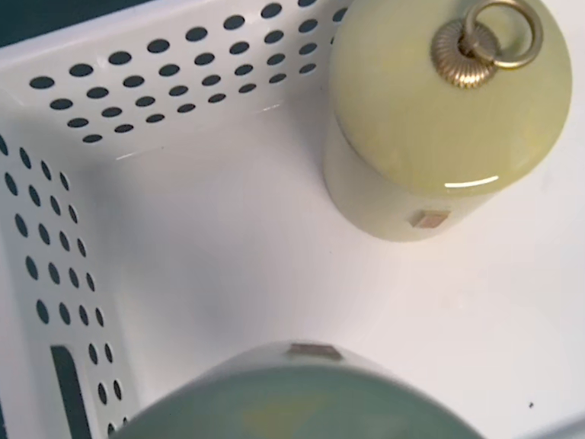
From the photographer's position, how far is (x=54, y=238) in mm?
199

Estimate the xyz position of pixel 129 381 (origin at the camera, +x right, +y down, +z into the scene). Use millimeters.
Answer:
(-70, 66, 222)

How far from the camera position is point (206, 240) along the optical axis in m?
0.239

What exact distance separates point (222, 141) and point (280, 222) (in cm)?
4.6

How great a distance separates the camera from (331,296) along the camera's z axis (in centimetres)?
23.5

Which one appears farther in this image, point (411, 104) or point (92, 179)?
point (92, 179)

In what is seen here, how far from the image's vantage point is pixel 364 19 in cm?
16.8

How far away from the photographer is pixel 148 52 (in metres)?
0.194

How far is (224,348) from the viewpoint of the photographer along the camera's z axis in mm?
231

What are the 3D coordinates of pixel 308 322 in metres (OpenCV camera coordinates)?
(0.008, 0.044, 0.233)

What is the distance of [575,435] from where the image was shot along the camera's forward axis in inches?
8.77

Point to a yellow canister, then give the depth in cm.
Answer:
(447,103), 16.0 cm

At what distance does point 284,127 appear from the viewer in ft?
0.817

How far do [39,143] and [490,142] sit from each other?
17.0cm

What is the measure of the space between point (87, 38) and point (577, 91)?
224 mm

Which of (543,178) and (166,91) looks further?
(543,178)

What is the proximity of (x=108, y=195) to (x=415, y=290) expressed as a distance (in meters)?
0.150

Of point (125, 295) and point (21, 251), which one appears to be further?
point (125, 295)
